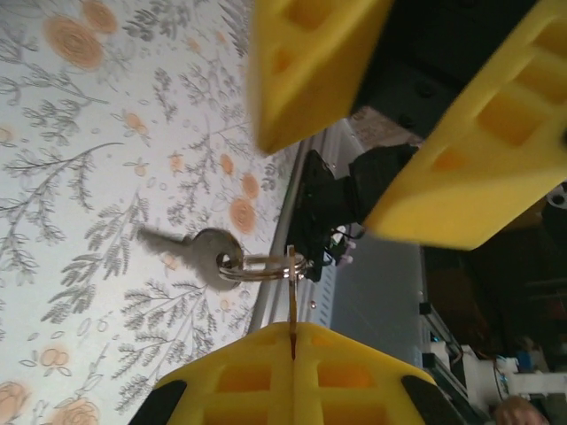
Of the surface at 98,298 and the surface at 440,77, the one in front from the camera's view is the surface at 440,77.
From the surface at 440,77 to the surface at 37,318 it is 0.232 m.
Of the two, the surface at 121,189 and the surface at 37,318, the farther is the surface at 121,189.
